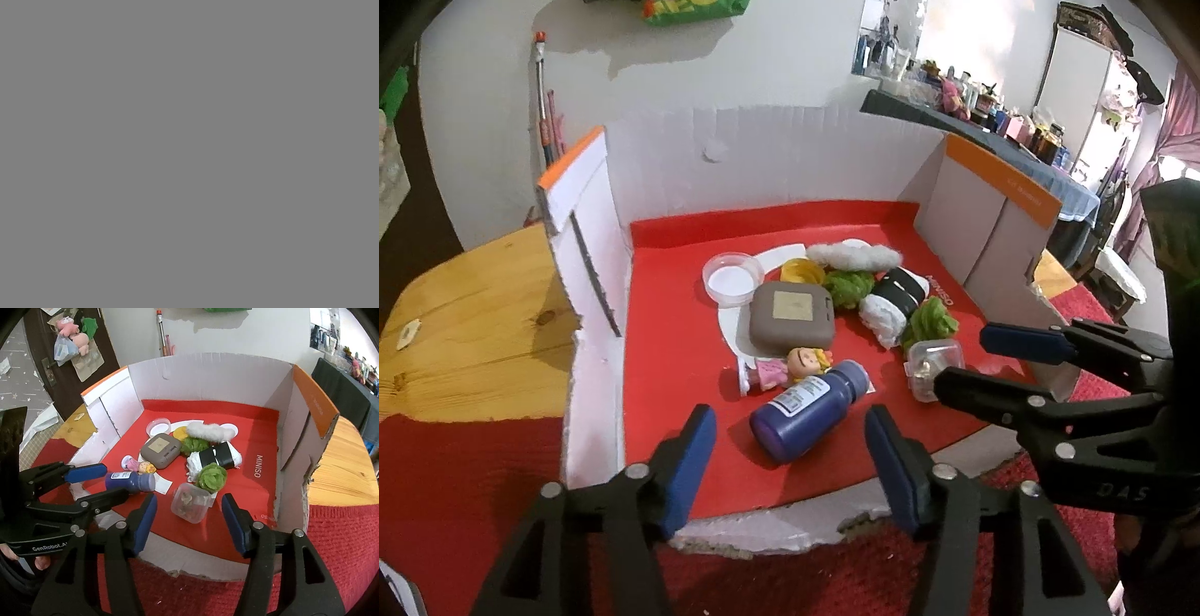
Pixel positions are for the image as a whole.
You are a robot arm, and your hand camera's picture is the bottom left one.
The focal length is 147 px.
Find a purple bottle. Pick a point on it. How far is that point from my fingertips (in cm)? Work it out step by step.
Where the fingertips would meet: pixel (189, 499), depth ≈ 12.9 cm
Purple bottle: pixel (132, 481), depth ≈ 14.9 cm
Forward = object depth - fingertip depth = 14.9 - 12.9 = 2.0 cm
Right of the fingertips ≈ -6.2 cm
Down from the fingertips ≈ -1.3 cm
Distance = √(forward² + right² + down²) = √(2.0² + (-6.2)² + (-1.3)²) = 6.6 cm
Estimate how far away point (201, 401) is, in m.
0.229
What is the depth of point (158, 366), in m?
0.207
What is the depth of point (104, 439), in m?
0.221
